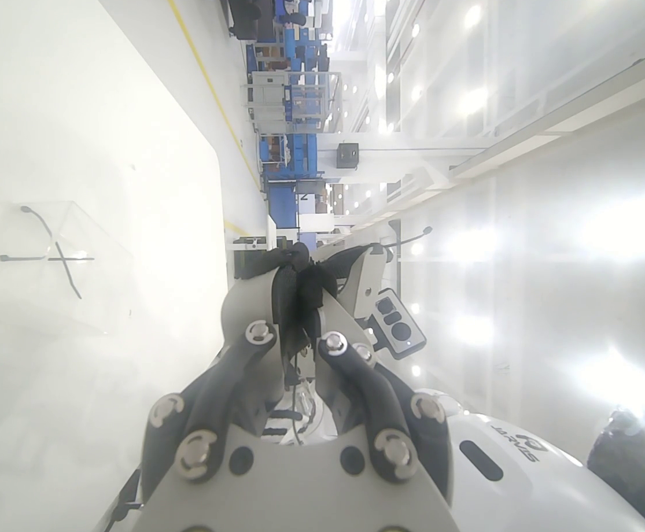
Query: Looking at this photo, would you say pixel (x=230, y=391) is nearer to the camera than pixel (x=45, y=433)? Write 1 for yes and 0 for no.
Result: 1
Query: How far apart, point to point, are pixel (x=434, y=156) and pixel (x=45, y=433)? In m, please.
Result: 5.3 m.
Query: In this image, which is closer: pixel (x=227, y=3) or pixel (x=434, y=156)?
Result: Pixel (x=227, y=3).
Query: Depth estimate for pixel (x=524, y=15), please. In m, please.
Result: 3.7 m.
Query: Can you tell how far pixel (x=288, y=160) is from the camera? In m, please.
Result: 4.8 m.
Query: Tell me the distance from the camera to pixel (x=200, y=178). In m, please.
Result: 0.6 m.
